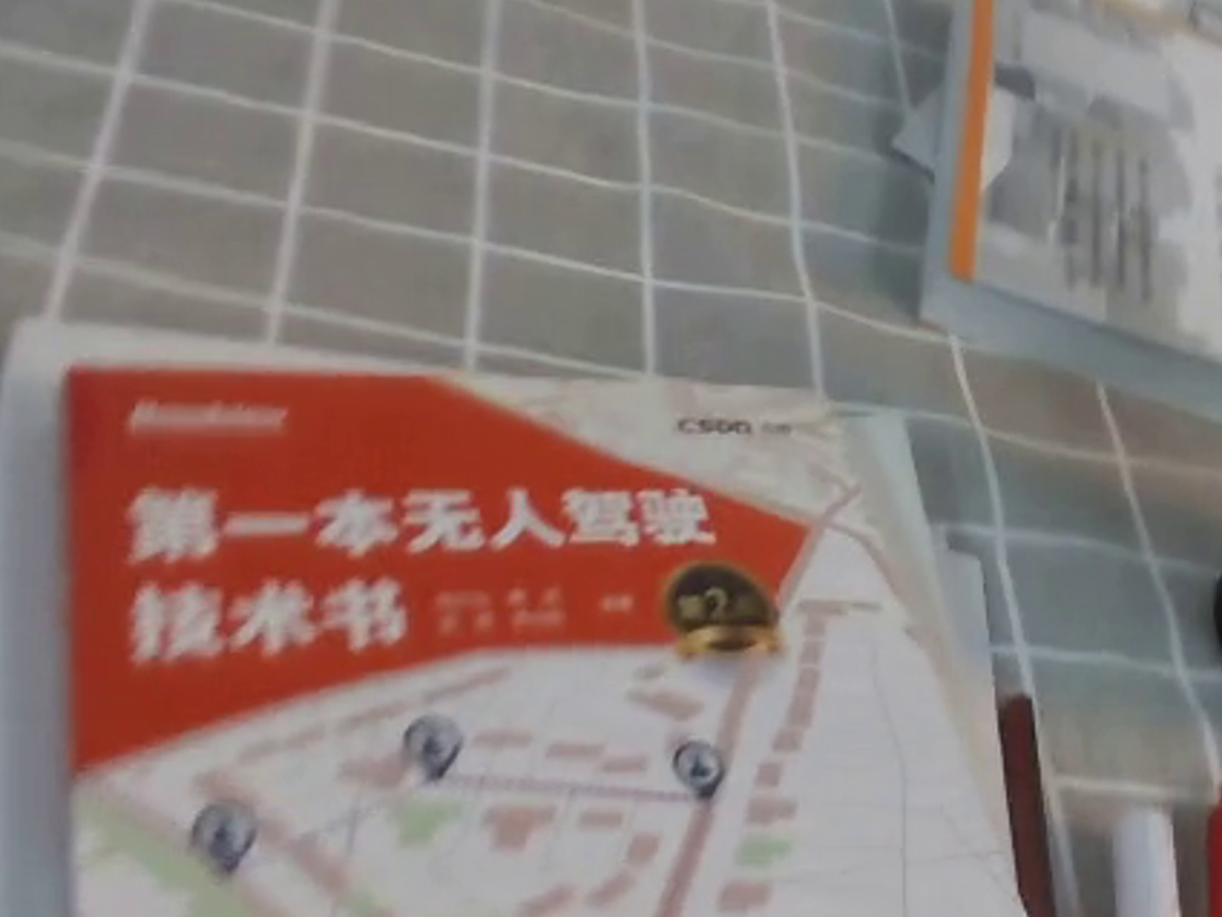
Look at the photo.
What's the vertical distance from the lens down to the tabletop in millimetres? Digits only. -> 319
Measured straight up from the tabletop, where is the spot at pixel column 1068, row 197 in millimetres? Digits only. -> 22
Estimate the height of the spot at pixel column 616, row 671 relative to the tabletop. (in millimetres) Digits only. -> 34
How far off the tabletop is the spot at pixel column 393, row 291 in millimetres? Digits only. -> 0
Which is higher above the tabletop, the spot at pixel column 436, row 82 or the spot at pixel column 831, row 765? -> spot at pixel column 831, row 765
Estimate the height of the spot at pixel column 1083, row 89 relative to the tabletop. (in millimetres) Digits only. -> 24
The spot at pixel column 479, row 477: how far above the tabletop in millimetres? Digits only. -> 35
